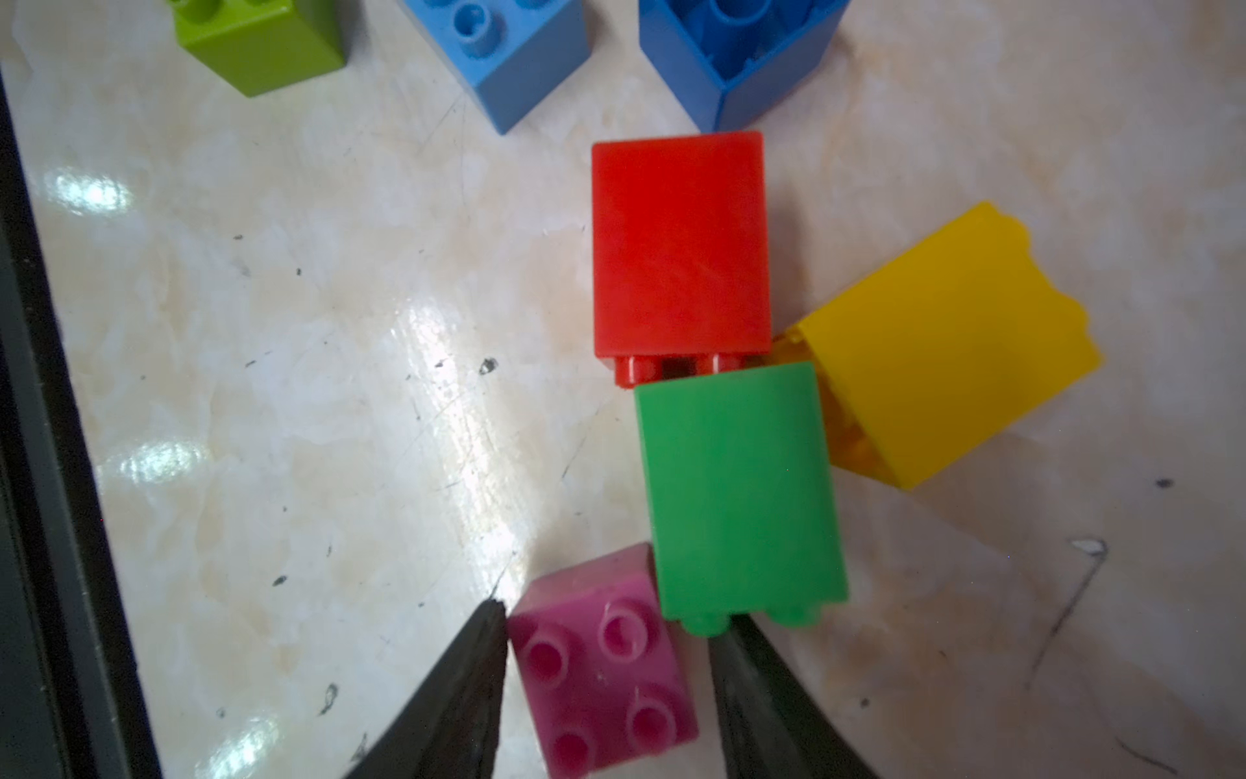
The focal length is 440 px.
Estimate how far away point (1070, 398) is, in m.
0.100
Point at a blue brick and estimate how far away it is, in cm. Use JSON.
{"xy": [513, 47], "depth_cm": 9.9}
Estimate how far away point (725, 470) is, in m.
0.076
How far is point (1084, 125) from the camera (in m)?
0.104
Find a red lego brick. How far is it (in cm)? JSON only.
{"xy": [681, 258], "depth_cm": 7.9}
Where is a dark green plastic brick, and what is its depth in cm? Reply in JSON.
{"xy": [733, 439], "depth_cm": 7.6}
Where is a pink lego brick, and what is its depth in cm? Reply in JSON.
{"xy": [590, 639], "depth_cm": 8.9}
